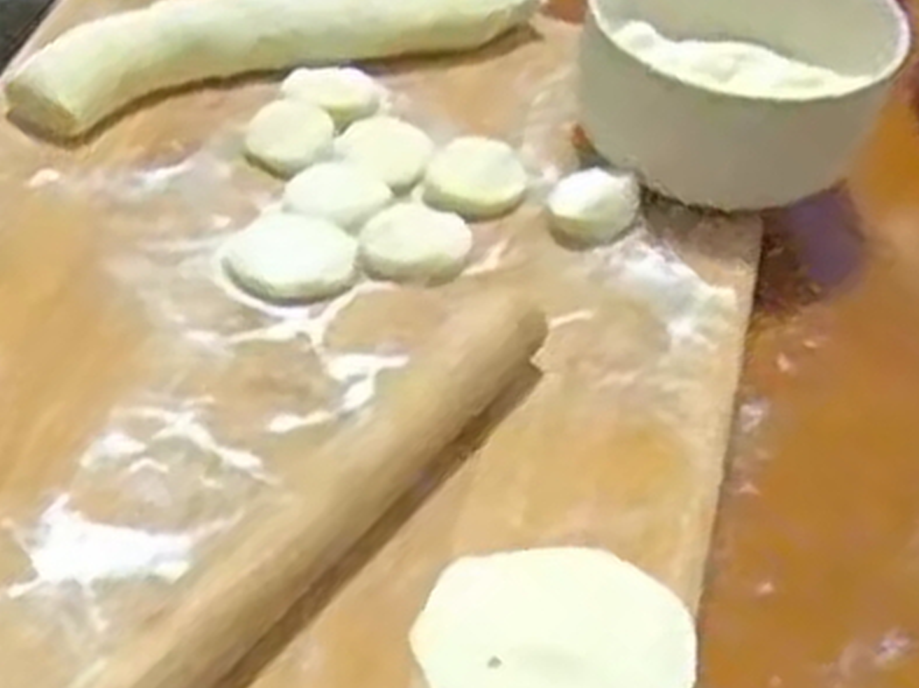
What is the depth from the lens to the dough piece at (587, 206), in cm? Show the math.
Edges: (545, 204), (641, 204)
Actual span across the view ≈ 3.3 cm
Span in pixels = 641 − 545 = 96 px
Focal length ≈ 1470 px
Distance from the camera = focal length × actual span ÷ span in pixels = 1470 × 3.3 ÷ 96 = 50.5 cm
